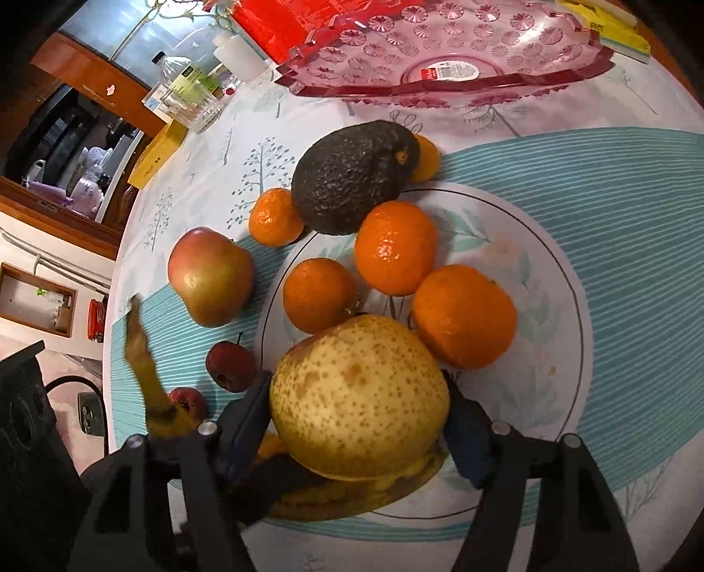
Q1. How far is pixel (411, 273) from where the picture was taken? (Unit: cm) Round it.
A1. 11 centimetres

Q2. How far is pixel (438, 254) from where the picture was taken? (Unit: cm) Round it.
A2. 14 centimetres

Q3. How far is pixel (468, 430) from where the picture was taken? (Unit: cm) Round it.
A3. 7 centimetres

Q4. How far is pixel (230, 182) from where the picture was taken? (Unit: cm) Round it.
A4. 25 centimetres

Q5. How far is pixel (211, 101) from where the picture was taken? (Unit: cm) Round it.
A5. 33 centimetres

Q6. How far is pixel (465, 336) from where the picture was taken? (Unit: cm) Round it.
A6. 9 centimetres

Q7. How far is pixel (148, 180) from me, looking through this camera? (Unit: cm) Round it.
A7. 44 centimetres

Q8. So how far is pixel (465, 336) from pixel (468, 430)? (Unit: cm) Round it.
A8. 3 centimetres

